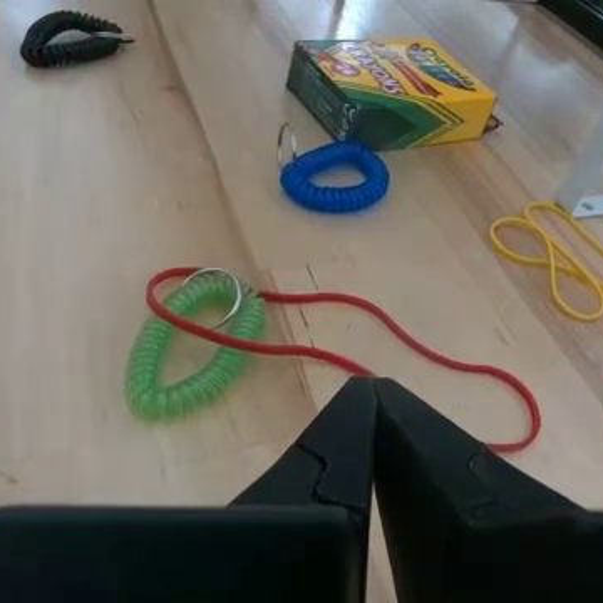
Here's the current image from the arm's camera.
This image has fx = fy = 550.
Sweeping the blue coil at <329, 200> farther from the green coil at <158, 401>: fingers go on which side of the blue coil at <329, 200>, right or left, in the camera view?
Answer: left
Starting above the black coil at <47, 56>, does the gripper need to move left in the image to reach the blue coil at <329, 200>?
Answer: no
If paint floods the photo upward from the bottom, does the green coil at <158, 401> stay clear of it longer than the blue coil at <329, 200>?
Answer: no
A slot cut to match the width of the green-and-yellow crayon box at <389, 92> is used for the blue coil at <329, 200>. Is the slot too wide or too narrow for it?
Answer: too wide
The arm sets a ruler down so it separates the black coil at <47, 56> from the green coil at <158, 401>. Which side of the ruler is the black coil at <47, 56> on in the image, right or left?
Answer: left
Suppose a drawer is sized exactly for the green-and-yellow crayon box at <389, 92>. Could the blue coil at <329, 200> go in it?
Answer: yes
